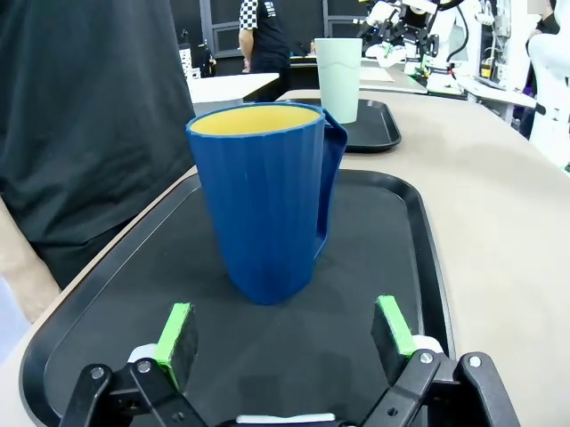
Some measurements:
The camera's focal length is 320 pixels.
I want to know how far the mug located at x=266, y=201 is from the point at x=400, y=414. Give it in metres.
My estimate is 0.123 m.
What depth does the camera see the mug located at x=266, y=201 at (metres)?
That's 0.169 m.
Tell me if the point at x=509, y=70 is beyond 1.4 m from the camera. Reply YES or NO.
YES.
Tell me the depth offset from the point at x=400, y=414 to the point at x=313, y=92. Give it in metres.
Close to 0.765 m.
